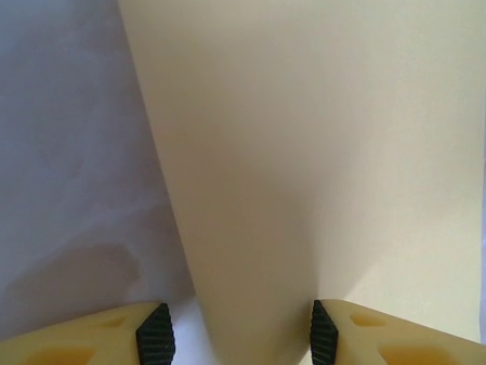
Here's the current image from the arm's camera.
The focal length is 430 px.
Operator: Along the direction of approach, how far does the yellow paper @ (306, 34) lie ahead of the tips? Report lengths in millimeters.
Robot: around 21 mm
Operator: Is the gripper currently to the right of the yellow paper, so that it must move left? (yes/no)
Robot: no
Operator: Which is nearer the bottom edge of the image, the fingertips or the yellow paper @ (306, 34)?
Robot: the fingertips
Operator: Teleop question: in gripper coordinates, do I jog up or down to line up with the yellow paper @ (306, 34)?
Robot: up
